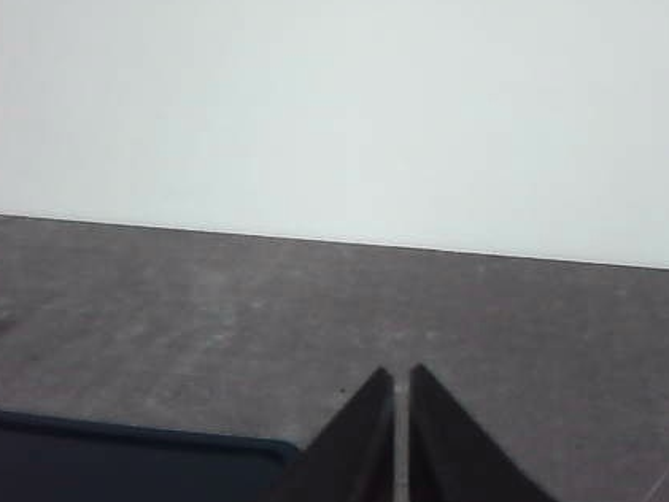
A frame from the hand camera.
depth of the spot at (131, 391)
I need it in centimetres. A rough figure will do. 50 cm, roughly.
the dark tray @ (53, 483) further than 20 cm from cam yes
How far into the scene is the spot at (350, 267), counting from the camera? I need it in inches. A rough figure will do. 28 in, roughly.
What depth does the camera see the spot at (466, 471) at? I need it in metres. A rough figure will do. Around 0.09 m.
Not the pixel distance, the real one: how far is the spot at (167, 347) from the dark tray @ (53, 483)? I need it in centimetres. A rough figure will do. They're about 16 cm apart.
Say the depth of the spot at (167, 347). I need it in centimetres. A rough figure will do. 56 cm from the camera.
